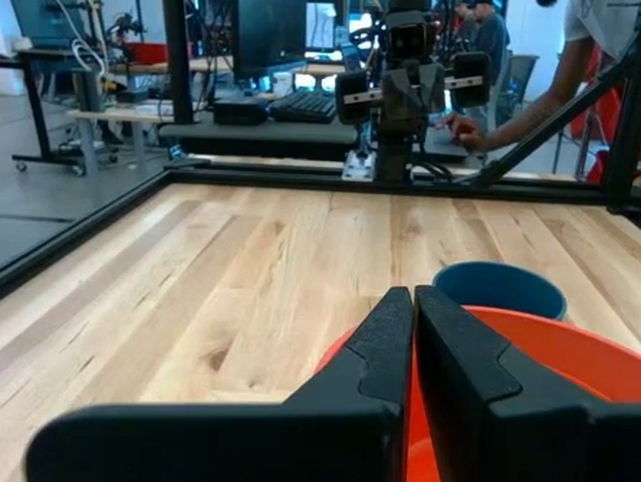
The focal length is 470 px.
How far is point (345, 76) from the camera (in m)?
0.563
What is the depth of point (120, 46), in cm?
379.0
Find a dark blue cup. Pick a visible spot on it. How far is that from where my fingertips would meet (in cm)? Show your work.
Where the fingertips would meet: at (415, 309), depth ~ 11.0 cm
Dark blue cup: at (480, 282), depth ~ 31.6 cm
Ahead = object depth - fingertip depth = 31.6 - 11.0 = 20.6 cm
Right of the fingertips ~ 6.3 cm
Down from the fingertips ~ 1.8 cm
Total distance = sqrt(ahead**2 + right**2 + down**2) = sqrt(20.6**2 + 6.3**2 + 1.8**2) = 21.6 cm
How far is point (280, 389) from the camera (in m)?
0.339
